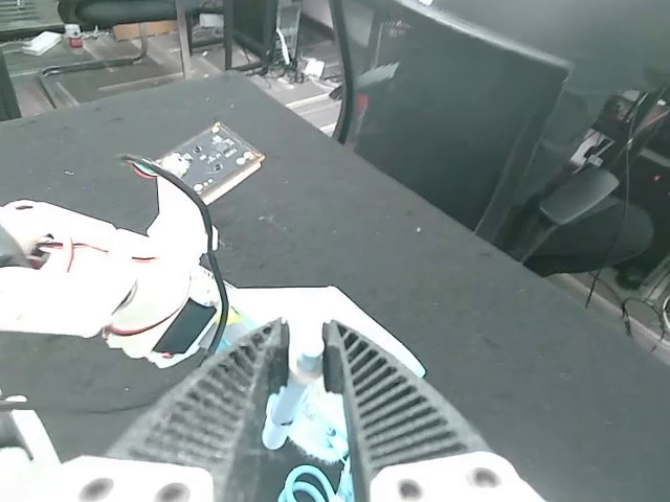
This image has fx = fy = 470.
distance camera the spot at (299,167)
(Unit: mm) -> About 595 millimetres.
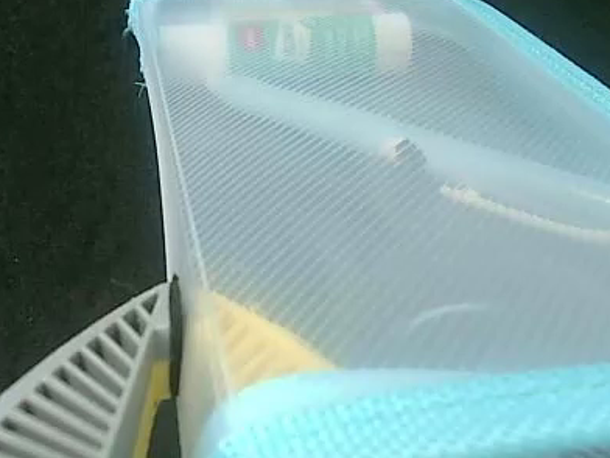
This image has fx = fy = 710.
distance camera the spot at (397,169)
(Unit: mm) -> About 241 millimetres.
